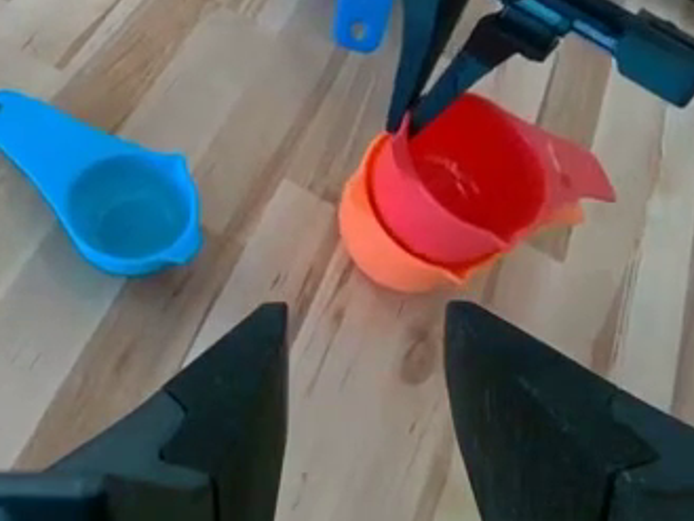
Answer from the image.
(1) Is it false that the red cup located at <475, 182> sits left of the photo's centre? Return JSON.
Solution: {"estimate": "yes"}
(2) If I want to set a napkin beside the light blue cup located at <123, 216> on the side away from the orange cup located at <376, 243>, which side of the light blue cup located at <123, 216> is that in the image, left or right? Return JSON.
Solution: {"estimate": "left"}
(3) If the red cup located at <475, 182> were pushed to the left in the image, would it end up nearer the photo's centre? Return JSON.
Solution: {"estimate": "yes"}
